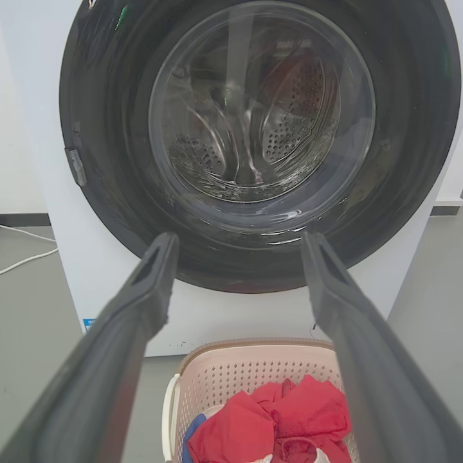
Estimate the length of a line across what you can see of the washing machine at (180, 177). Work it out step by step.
Actual size ≈ 54.5 cm
Endpoints: (40, 177), (438, 177)
Apparent size = 438 - 40 = 398 px
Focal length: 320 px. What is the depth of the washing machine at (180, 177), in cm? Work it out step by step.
Depth = focal length · actual size / apparent size = 320 · 54.5 / 398 = 43.8 cm
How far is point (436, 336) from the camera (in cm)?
74.8
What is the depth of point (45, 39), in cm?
34.5
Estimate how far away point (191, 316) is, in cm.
58.5
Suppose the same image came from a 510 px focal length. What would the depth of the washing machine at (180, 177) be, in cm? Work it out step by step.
Depth = focal length · actual size / apparent size = 510 · 54.5 / 398 = 69.8 cm
